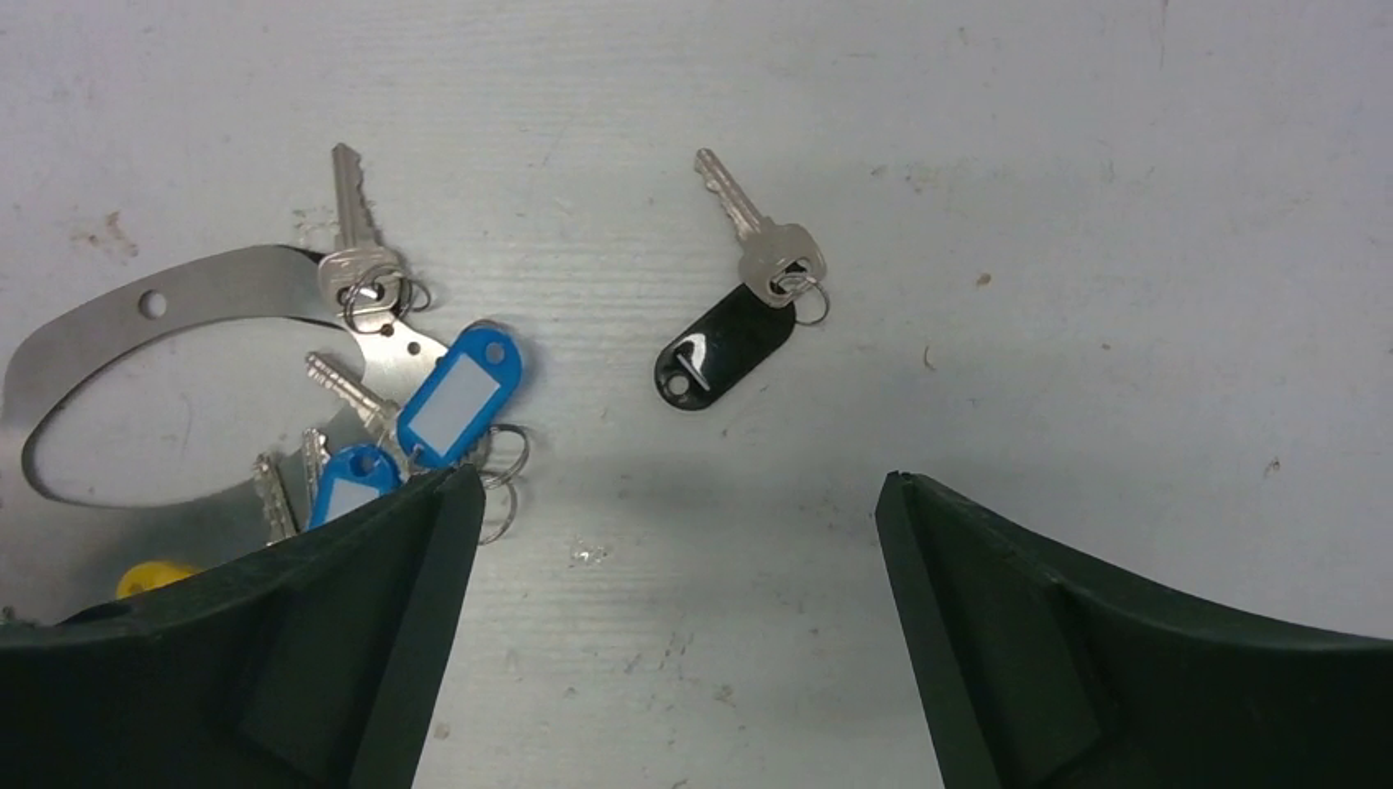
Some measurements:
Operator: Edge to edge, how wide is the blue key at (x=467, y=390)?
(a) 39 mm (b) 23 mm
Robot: b
